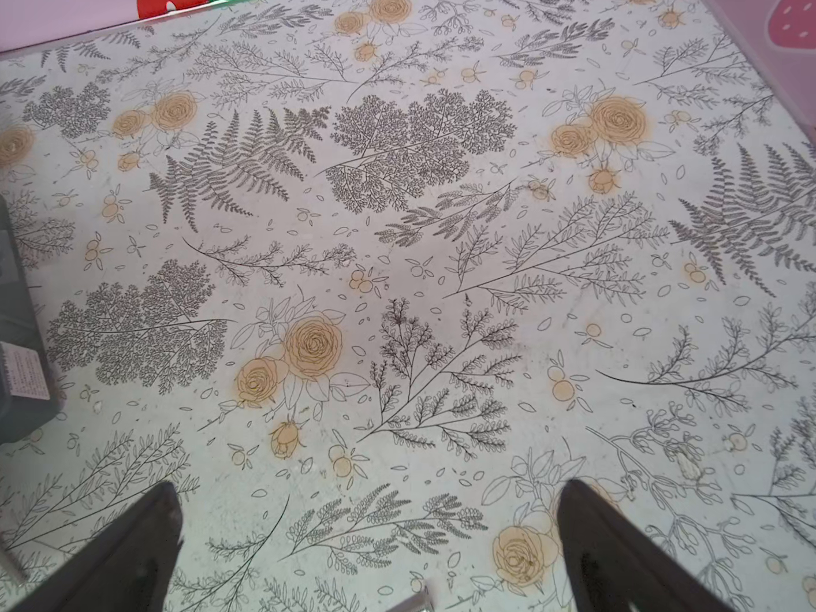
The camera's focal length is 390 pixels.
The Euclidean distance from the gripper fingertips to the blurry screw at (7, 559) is 272 mm.
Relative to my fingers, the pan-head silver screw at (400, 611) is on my right.
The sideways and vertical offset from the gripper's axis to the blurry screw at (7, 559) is 215 mm to the left and 150 mm down.
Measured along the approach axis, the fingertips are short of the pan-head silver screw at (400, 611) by 50 mm.
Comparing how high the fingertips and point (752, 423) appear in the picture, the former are lower.
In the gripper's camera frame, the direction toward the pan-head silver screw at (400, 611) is down.
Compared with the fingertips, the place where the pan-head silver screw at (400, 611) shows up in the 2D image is lower.
